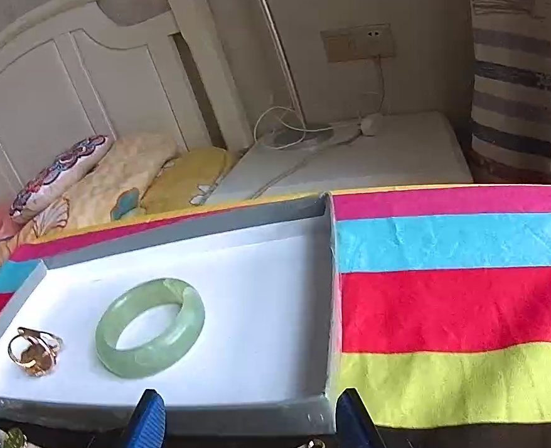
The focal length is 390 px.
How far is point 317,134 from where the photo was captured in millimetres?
944

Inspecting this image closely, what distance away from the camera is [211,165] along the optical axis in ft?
3.220

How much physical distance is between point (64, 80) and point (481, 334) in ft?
4.381

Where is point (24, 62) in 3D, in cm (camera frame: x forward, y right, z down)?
(107.8, -85.0, -62.5)

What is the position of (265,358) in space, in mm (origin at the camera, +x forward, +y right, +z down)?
(200, -5, 72)

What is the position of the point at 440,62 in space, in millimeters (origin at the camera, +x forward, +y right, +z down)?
(855, 412, -423)

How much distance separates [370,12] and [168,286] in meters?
0.873

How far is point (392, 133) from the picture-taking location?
0.839 m

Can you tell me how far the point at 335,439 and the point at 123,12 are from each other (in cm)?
119.5

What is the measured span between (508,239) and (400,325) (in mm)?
111

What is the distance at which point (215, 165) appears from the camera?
981 millimetres

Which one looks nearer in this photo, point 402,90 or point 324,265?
point 324,265

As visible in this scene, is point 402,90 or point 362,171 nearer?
point 362,171

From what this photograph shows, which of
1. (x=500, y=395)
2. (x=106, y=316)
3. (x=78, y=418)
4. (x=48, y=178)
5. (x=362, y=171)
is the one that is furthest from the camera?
(x=48, y=178)

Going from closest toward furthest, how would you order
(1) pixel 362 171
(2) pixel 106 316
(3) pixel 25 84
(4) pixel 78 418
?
(4) pixel 78 418
(2) pixel 106 316
(1) pixel 362 171
(3) pixel 25 84

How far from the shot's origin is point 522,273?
0.203 meters

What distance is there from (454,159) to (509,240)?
496 mm

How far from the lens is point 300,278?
0.247 meters

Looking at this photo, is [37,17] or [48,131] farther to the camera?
[48,131]

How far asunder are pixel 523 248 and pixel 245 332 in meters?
0.192

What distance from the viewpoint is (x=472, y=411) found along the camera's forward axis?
14.0 centimetres

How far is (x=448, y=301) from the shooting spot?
20.2 cm

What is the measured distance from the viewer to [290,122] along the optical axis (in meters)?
0.990
